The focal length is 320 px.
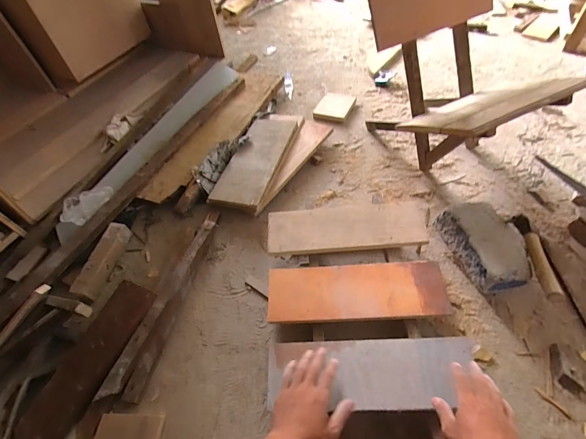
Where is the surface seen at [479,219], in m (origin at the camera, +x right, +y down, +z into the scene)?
(0.415, 0.000, 0.717)

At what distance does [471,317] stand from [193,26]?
4.416ft

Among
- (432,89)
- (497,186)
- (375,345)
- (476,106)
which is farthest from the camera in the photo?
(432,89)

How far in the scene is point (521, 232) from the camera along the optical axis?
700mm

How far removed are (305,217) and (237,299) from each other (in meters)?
0.24

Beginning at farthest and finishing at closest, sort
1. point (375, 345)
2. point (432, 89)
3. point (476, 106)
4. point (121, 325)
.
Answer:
point (432, 89) → point (476, 106) → point (121, 325) → point (375, 345)

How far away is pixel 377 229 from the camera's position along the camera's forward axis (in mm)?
733

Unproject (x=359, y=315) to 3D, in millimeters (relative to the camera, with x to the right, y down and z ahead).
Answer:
(128, 185, 622)

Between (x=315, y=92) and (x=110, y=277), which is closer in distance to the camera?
(x=110, y=277)

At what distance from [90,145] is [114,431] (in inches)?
32.27

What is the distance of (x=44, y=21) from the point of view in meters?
1.05

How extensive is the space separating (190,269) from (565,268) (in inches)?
32.56

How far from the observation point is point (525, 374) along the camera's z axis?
592 millimetres

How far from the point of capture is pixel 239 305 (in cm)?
71.4

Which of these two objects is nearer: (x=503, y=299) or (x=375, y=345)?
(x=375, y=345)

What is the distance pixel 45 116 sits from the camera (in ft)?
3.50

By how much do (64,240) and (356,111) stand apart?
37.19 inches

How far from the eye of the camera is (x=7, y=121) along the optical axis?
3.217ft

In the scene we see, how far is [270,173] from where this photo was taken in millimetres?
883

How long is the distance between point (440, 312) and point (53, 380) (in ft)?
2.40

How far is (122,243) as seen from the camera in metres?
0.81

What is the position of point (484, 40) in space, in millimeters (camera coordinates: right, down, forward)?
(751, -703, 1261)

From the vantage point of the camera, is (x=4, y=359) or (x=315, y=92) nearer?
(x=4, y=359)
